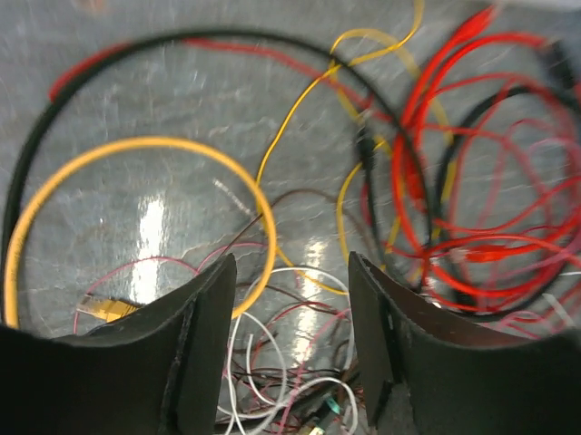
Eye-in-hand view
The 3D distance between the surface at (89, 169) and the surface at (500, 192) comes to 31.6cm.
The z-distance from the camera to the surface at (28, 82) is 22.2cm.
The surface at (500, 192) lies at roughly 29.7cm from the camera.
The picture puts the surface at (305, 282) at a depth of 26.9cm.
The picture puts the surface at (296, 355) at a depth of 27.0cm.
